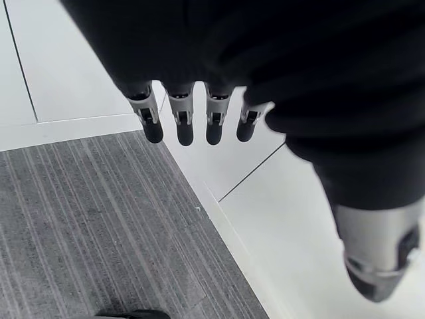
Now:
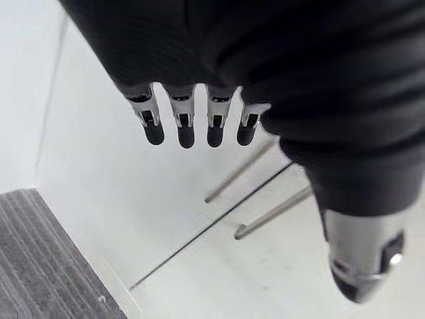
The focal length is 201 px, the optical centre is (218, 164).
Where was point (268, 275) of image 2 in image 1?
hidden
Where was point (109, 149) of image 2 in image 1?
hidden
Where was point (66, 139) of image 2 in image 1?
hidden
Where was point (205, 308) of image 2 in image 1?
[276, 205]
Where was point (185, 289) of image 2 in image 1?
[261, 191]
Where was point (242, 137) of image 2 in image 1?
on the gripper
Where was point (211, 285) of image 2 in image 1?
[282, 183]
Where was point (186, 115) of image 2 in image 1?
on the gripper
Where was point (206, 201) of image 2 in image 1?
hidden
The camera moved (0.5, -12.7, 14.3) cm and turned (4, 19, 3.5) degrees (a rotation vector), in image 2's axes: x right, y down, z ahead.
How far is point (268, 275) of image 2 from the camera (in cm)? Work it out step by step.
In image 1: hidden, so can't triangulate
Depth ≈ 27.0 cm
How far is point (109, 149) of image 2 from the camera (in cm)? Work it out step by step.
In image 1: hidden, so can't triangulate
Depth ≈ 36.2 cm
